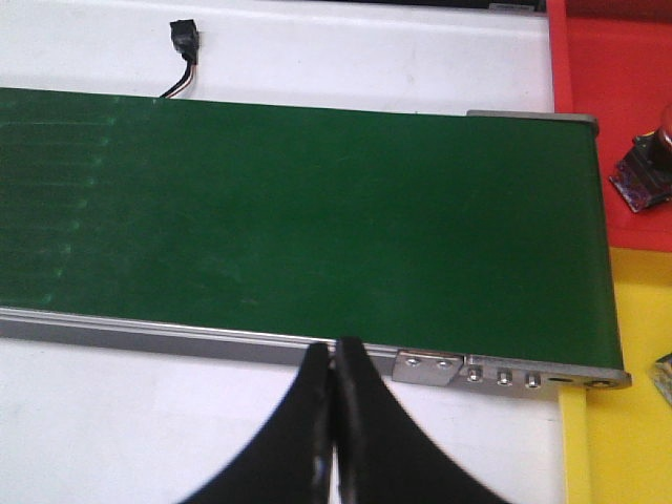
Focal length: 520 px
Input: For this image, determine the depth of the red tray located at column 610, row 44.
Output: about 42.9 cm
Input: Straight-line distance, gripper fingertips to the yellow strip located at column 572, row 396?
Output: about 21.9 cm
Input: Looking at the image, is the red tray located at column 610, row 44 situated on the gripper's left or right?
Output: right
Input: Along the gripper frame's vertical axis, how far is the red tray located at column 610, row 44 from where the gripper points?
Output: 7.1 cm up
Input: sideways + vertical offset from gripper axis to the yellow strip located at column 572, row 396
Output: 12.7 cm right, 11.0 cm down
